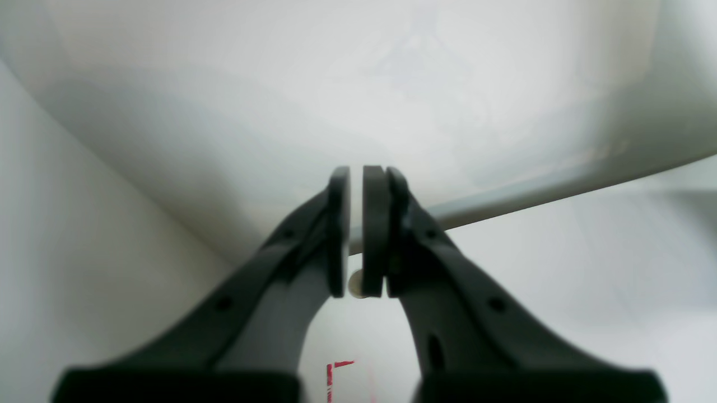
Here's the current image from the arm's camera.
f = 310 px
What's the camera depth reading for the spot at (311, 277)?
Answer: 8.8 cm
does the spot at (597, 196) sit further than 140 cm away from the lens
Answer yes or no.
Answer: no
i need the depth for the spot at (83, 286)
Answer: 42.5 cm
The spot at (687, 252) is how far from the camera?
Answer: 45.7 cm
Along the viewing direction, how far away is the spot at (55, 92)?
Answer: 39.9 cm
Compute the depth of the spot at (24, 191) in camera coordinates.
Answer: 37.9 cm
